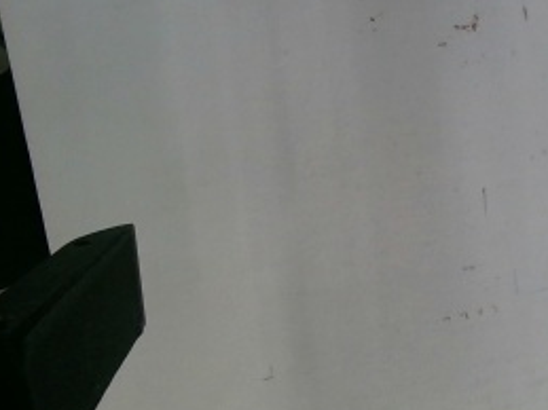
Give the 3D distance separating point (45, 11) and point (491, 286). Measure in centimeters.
Measured in 3D, the distance from point (45, 11) to point (491, 286) is 28.1 cm.
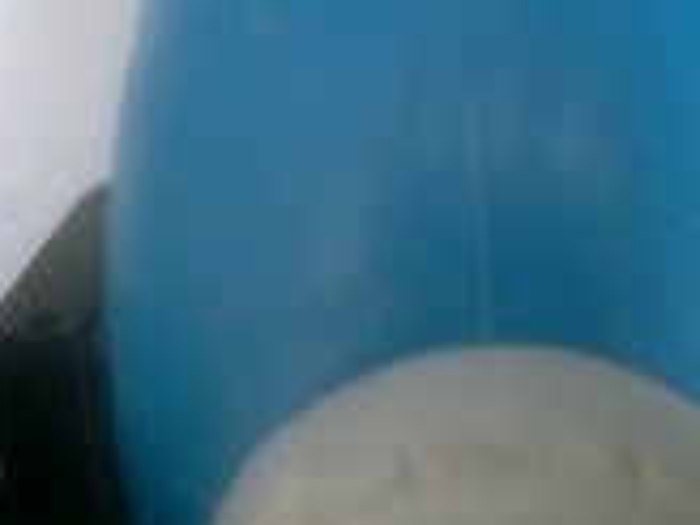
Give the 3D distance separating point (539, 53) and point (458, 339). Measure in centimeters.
Measured in 3D, the distance from point (539, 53) to point (458, 339) is 2.3 cm.
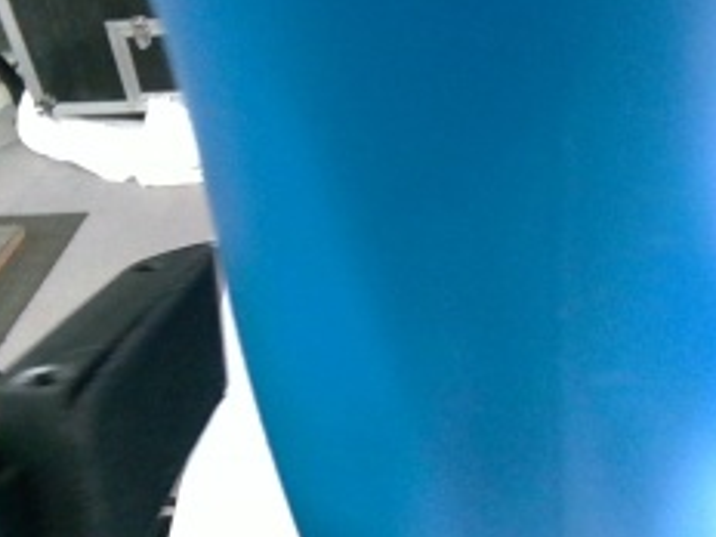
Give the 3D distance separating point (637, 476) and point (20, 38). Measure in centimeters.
Measured in 3D, the distance from point (637, 476) to point (20, 38) is 208.1 cm.
